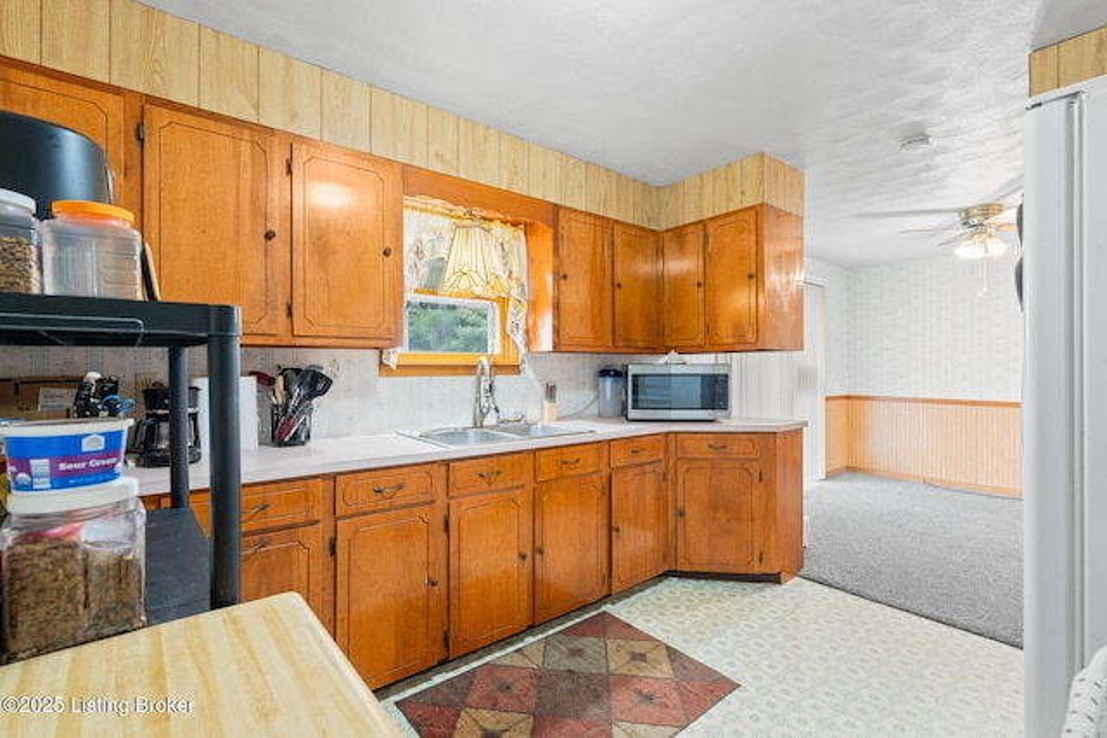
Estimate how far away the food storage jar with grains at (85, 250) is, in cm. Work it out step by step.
Edge pixels: (42, 250), (142, 250)
Physical size ≈ 10.7 cm
Apparent size = 142 - 42 = 100 px
Focal length ≈ 510 px
Distance from the camera = focal length * physical size / apparent size = 510 * 10.7 / 100 = 54.6 cm
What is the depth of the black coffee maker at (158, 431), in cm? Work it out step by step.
Edge pixels: (165, 386), (165, 466)
Physical size ≈ 26.3 cm
Apparent size = 466 - 386 = 80 px
Distance from the camera = focal length * physical size / apparent size = 510 * 26.3 / 80 = 167.7 cm
